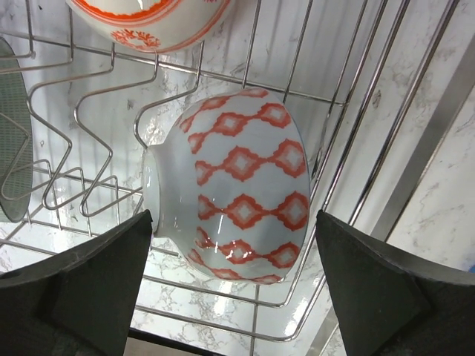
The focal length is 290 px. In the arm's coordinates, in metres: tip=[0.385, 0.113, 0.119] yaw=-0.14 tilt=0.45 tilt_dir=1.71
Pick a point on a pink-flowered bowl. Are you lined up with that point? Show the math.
Pink-flowered bowl: pixel (226, 182)
Going straight down, the gripper lands at: (232, 219)
Offset right in the picture ≈ -0.001 m
Offset up in the picture ≈ 0.028 m
Picture right, in the arm's axes = (cos(yaw), sin(yaw)) = (cos(-0.14), sin(-0.14)) = (0.990, -0.140)
Picture up, in the arm's axes = (-sin(yaw), cos(yaw)) = (0.140, 0.990)
Move = offset right × picture right + offset up × picture up = -0.001 × (0.990, -0.140) + 0.028 × (0.140, 0.990) = (0.003, 0.028) m
Target = tip + move = (0.385, 0.113) + (0.003, 0.028) = (0.388, 0.141) m
Distance to move = √(0.003² + 0.028²) = 0.028 m
Lined up (within 0.02 m)? 0.028 ≥ 0.02, so no
